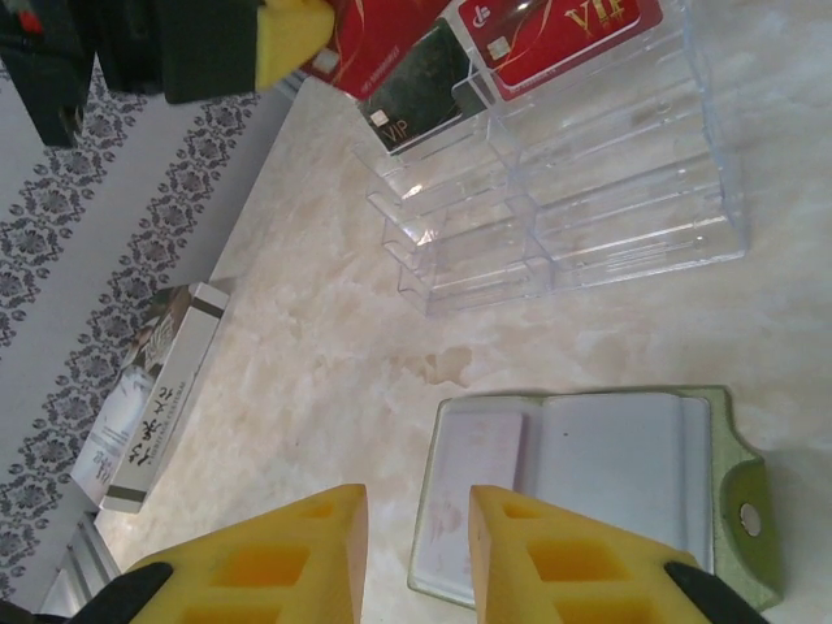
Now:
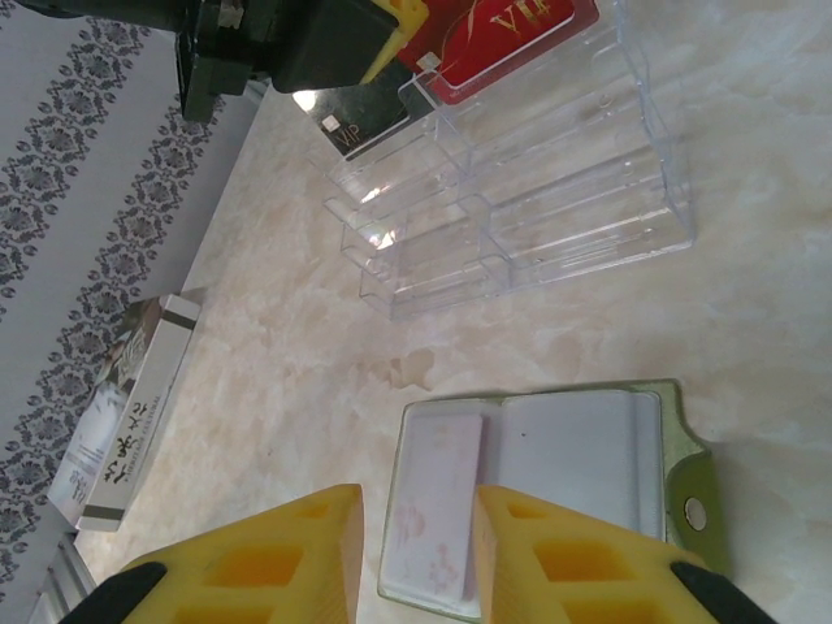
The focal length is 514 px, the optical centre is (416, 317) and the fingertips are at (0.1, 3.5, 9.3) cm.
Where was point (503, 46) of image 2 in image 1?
[568, 45]
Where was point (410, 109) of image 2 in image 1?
[462, 107]
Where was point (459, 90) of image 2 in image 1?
[515, 89]
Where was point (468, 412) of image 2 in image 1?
[507, 410]
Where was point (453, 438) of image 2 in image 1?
[491, 435]
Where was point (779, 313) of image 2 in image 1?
out of view
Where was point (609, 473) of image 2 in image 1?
[654, 477]
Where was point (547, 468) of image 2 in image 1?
[590, 469]
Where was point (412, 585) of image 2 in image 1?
[445, 579]
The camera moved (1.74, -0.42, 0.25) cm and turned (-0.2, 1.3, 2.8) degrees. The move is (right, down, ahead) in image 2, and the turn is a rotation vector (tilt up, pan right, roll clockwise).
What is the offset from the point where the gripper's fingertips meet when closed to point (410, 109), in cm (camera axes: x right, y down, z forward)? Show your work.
Same point in image 1: (462, 107)
Lens distortion: small
Corrected for the turn = (462, 107) rotated by (0.2, -1.3, -2.8) degrees = (440, 104)
Shift in x = 440 - 410 = 30 px
Pixels from centre = 440 - 416 = 24 px
Depth = (focal length × move right - pixels from centre × move ahead) / shift = (514 × 1.74 - 24 × 0.25) / 30 = (894.36 - 6) / 30 = 888.36 / 30 = 29.6 cm
Right of the camera = (x - centre x) × depth / focal length = (410 - 416) × 29.6 / 514 = -0.3 cm
Down from the camera = (y - centre y) × depth / focal length = (109 - 317) × 29.6 / 514 = -12.0 cm
From the fingertips = (right, down, depth) - fingertips = (-0.3, -12.0, 29.6) - (0.1, 3.5, 9.3) = (-0.4, -15.5, 20.3) cm
Between the fingers? no
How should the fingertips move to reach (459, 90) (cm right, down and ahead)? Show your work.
Same point in image 1: (515, 89)
Lens distortion: small
Corrected for the turn = (515, 89) rotated by (0.2, -1.3, -2.8) degrees = (492, 83)
Shift in x = 492 - 459 = 33 px
Pixels from centre = 492 - 416 = 76 px
Depth = (focal length × move right - pixels from centre × move ahead) / shift = (514 × 1.74 - 76 × 0.25) / 33 = (894.36 - 19) / 33 = 875.36 / 33 = 26.5 cm
Right of the camera = (x - centre x) × depth / focal length = (459 - 416) × 26.5 / 514 = 2.2 cm
Down from the camera = (y - centre y) × depth / focal length = (90 - 317) × 26.5 / 514 = -11.7 cm
From the fingertips = (right, down, depth) - fingertips = (2.2, -11.7, 26.5) - (0.1, 3.5, 9.3) = (2.1, -15.2, 17.2) cm
Between the fingers? no
